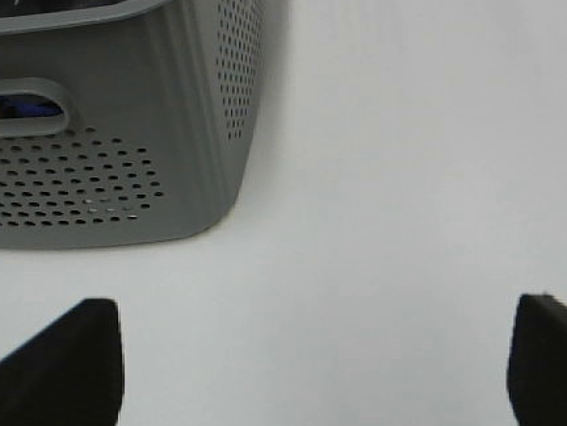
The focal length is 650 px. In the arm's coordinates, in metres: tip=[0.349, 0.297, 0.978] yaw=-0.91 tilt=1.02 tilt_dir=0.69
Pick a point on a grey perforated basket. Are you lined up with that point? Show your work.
Grey perforated basket: at (96, 167)
Where the gripper would land if lowered vertically: below the picture
Gap right in the picture ≈ -0.123 m
Gap up in the picture ≈ 0.171 m
Picture right, in the arm's axes = (cos(yaw), sin(yaw)) = (cos(-0.91), sin(-0.91)) = (0.614, -0.790)
Picture up, in the arm's axes = (-sin(yaw), cos(yaw)) = (0.790, 0.614)
Move = gap right × picture right + gap up × picture up = -0.123 × (0.614, -0.790) + 0.171 × (0.790, 0.614) = (0.060, 0.202) m
New position = tip + move = (0.349, 0.297) + (0.060, 0.202) = (0.409, 0.499) m
Length of the move = √(0.060² + 0.202²) = 0.211 m
Lined up (within 0.02 m)? 0.211 ≥ 0.02, so no
